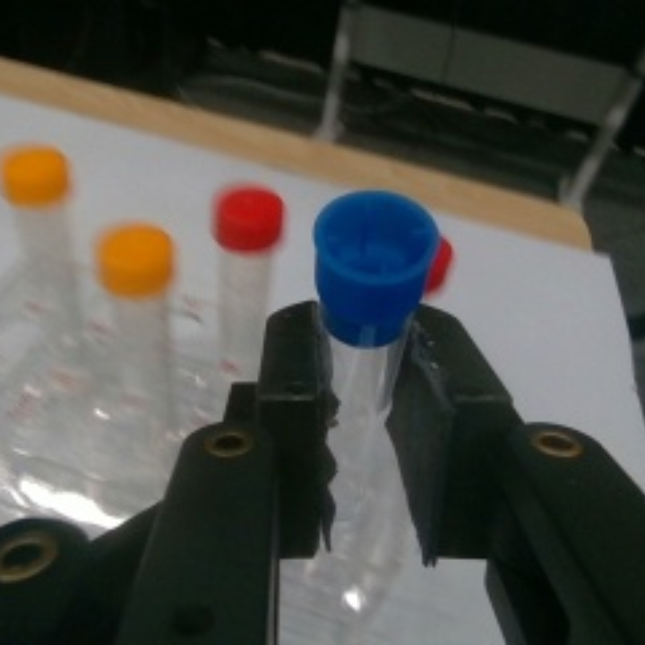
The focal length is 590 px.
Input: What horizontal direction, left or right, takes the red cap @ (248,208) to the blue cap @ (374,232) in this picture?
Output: right
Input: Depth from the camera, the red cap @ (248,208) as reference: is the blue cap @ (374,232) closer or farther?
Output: closer
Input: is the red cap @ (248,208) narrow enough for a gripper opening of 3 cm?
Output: Yes
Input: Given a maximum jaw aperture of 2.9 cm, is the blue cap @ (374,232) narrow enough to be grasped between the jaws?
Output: Yes
